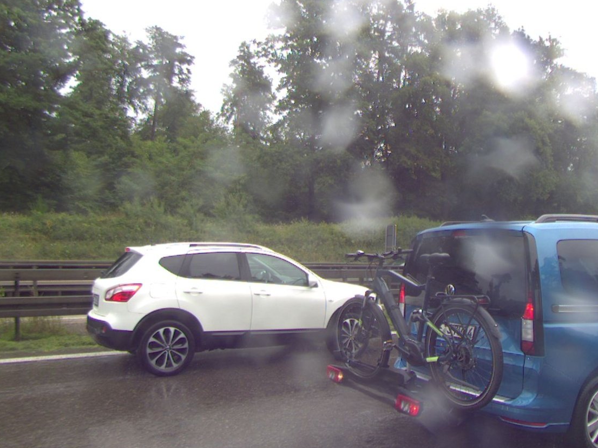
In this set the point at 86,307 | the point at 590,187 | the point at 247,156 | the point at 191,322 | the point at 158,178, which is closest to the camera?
the point at 86,307

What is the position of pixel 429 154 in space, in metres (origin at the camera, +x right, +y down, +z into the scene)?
(12.93, -6.59, 52.24)

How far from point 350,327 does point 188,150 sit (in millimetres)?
50846

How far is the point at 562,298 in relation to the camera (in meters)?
3.62

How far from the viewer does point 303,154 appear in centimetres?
4707

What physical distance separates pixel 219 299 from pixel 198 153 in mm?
48882

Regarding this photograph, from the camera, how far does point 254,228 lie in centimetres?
4053

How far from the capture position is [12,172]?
1527 inches

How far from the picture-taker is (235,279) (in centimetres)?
694

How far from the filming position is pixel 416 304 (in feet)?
11.3

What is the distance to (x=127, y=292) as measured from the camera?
6396mm

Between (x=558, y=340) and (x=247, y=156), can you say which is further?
(x=247, y=156)

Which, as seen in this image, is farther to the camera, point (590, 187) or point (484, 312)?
point (590, 187)

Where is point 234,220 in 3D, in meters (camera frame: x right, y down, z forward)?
(-4.68, -0.22, 39.87)

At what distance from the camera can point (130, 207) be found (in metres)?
36.6

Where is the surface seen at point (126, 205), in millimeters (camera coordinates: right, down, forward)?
(-11385, -1122, 36583)

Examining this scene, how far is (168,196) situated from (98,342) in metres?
39.9

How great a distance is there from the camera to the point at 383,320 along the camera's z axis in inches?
148

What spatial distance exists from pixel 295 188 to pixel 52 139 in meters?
22.2

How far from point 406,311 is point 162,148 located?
53291 millimetres

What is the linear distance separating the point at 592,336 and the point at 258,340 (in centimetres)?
434

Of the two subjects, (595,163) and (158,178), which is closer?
(158,178)

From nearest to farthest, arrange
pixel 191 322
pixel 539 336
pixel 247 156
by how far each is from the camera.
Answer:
pixel 539 336 → pixel 191 322 → pixel 247 156
